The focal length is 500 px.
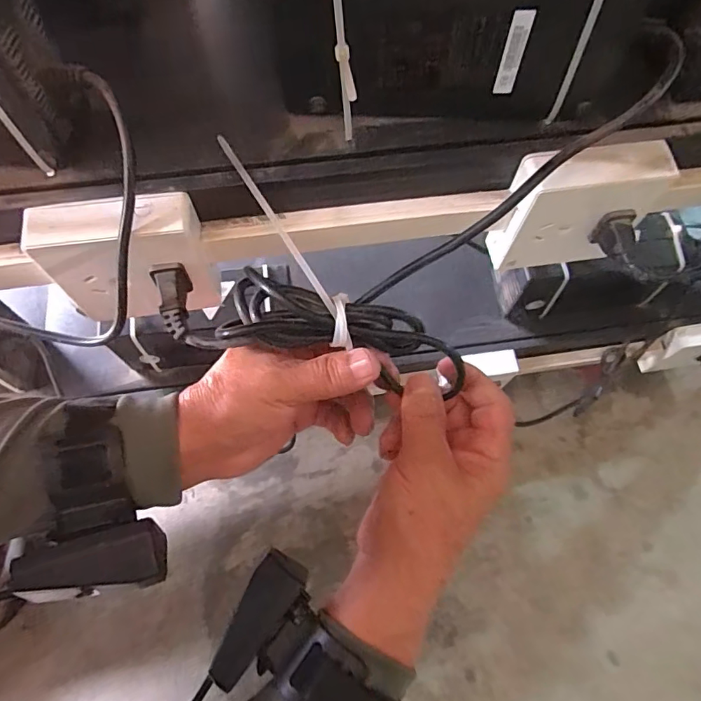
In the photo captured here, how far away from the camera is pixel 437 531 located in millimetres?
265

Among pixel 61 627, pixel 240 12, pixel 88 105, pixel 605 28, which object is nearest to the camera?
pixel 605 28

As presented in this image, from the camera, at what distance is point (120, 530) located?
0.866 feet

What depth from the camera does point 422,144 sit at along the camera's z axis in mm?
286

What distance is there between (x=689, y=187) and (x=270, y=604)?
357mm

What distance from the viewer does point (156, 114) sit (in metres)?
0.35

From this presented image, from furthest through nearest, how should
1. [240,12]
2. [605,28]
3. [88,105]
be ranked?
[240,12], [88,105], [605,28]

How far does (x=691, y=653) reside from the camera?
0.59 m

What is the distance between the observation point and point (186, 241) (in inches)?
10.75

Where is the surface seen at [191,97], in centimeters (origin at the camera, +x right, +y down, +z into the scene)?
(-11.1, -17.7, 34.9)

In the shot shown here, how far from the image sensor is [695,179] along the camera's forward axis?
12.24 inches

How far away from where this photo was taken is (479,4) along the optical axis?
0.23 meters

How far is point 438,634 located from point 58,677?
1.479ft

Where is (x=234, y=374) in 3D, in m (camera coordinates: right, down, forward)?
(-0.066, 0.013, 0.282)

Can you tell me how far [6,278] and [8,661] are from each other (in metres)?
0.55

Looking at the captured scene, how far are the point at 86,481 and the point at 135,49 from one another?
0.917 ft

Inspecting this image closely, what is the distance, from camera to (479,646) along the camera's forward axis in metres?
0.60

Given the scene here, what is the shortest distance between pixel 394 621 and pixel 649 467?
1.906ft

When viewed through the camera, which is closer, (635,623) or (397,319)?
(397,319)

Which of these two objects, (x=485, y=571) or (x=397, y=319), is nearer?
(x=397, y=319)

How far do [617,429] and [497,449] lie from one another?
0.52 metres

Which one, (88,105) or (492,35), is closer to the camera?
(492,35)

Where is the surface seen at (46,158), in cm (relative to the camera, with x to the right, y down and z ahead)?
(-16.1, -10.2, 26.5)
